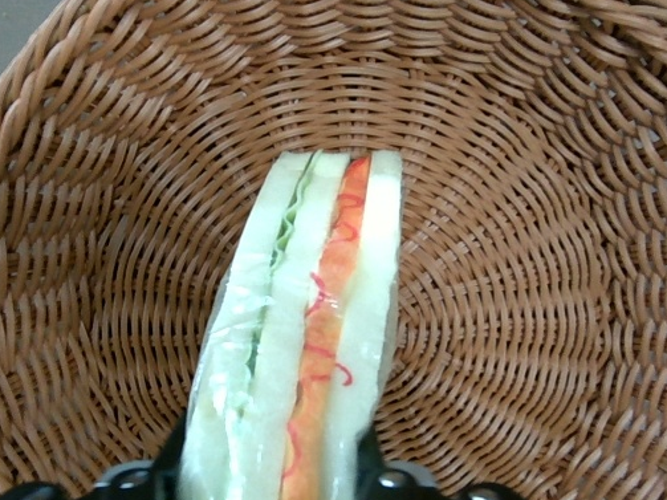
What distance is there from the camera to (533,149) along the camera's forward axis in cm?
21.0

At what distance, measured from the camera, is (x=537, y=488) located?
0.22m

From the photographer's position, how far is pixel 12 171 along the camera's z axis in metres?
0.17

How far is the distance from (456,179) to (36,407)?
0.616 feet

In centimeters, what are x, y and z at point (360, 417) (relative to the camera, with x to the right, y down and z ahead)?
(0.7, 4.5, 13.7)

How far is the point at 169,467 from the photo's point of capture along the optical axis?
12.1 centimetres

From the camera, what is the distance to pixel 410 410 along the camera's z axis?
22.0 centimetres

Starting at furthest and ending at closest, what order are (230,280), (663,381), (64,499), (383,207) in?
(663,381)
(383,207)
(230,280)
(64,499)

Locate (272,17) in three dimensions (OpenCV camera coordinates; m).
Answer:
(-0.022, -0.082, 0.185)

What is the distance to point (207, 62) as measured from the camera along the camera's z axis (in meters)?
0.19

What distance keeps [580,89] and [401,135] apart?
6.6 centimetres

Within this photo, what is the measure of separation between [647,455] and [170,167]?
0.22 meters

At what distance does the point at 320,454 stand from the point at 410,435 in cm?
10.2

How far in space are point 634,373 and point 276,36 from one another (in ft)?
0.63

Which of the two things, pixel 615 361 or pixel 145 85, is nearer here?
pixel 145 85

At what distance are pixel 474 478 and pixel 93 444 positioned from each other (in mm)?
164

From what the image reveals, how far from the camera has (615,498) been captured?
0.658 feet

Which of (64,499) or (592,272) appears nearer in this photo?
(64,499)

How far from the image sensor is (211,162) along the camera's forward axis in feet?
0.68

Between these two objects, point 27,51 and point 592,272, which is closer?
point 27,51

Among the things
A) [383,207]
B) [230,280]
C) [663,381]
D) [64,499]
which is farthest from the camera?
[663,381]

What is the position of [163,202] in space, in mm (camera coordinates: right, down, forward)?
(-68, -19, 205)

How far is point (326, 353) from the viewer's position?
0.14 meters
